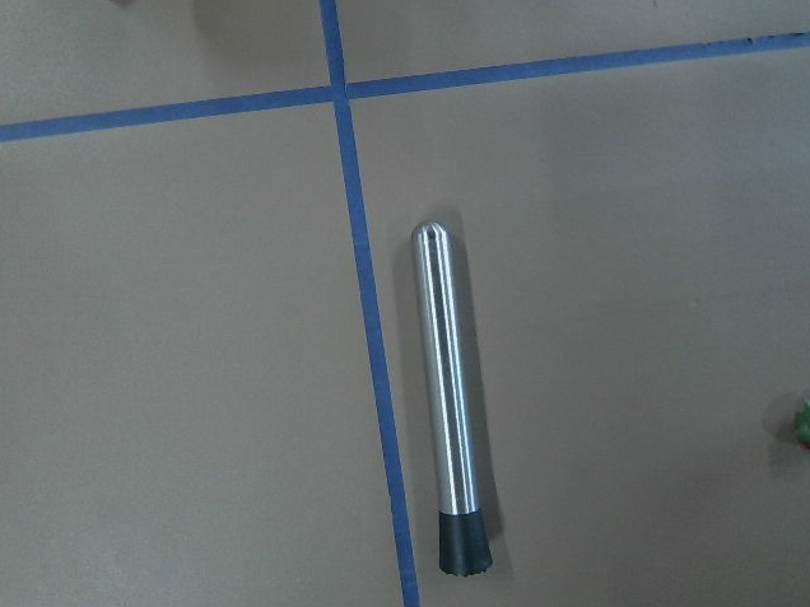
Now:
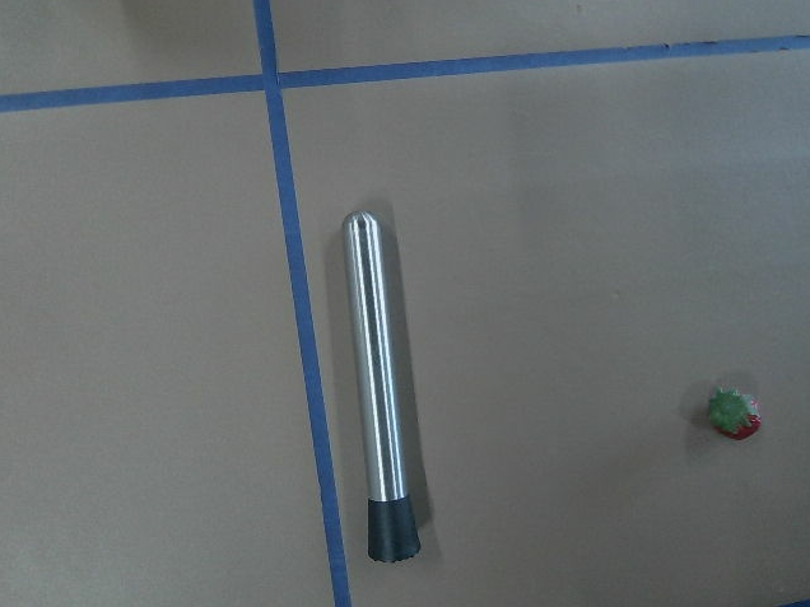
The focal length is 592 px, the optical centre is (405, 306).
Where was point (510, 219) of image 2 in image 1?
[582, 226]
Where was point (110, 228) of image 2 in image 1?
[185, 242]
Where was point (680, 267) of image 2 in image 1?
[764, 274]
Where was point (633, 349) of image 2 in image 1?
[713, 359]
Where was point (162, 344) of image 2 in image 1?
[236, 355]
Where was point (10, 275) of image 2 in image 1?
[93, 289]
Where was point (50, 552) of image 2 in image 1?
[132, 556]
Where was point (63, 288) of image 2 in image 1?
[142, 301]
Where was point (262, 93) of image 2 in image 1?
[331, 104]
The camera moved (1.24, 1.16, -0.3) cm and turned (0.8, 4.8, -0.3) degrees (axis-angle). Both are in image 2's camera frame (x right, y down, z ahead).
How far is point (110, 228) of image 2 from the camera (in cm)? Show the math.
In image 1: (185, 242)
Lens distortion: small
Corrected for the turn = (185, 242) rotated by (-0.8, -4.8, 0.3) degrees = (127, 247)
Parallax in y = 247 − 228 = 19 px
Pixels from centre = 247 − 306 = -59 px
Depth = (focal length × move down − pixels from centre × move ahead) / parallax = (592 × 1.16 − (-59) × (-0.3)) / 19 = (686.72 − 17.7) / 19 = 669.02 / 19 = 35.2 cm
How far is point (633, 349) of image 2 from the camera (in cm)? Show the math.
In image 1: (713, 359)
Lens distortion: small
Corrected for the turn = (713, 359) rotated by (-0.8, -4.8, 0.3) degrees = (653, 367)
Parallax in x = 653 − 633 = 20 px
Pixels from centre = 653 − 405 = 248 px
Depth = (focal length × move right − pixels from centre × move ahead) / parallax = (592 × 1.24 − 248 × (-0.3)) / 20 = (734.08 − (-74.4)) / 20 = 808.48 / 20 = 40.4 cm
